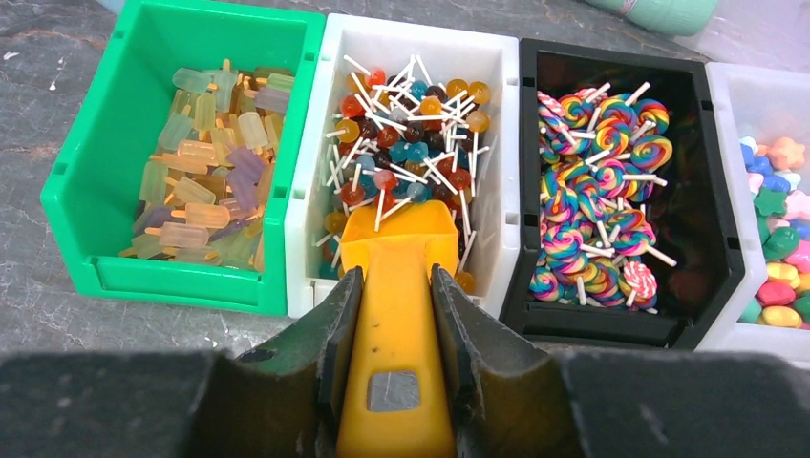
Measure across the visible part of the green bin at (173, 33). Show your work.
True span ≈ 12.0 cm
Edges: (68, 136), (294, 167)
Span in pixels = √((294 - 68)² + (167 - 136)²) = 228 px
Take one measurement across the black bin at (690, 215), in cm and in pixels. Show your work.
True span ≈ 11.9 cm
Edges: (522, 189), (730, 204)
Span in pixels = √((730 - 522)² + (204 - 189)²) = 209 px
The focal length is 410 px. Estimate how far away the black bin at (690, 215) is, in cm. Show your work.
Depth = focal length · true span / span in pixels = 410 · 11.9 / 209 = 23.3 cm
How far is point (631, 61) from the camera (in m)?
0.257
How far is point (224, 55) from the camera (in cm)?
27.8
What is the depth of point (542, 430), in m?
0.046
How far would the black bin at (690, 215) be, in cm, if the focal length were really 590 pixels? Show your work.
Depth = focal length · true span / span in pixels = 590 · 11.9 / 209 = 33.6 cm
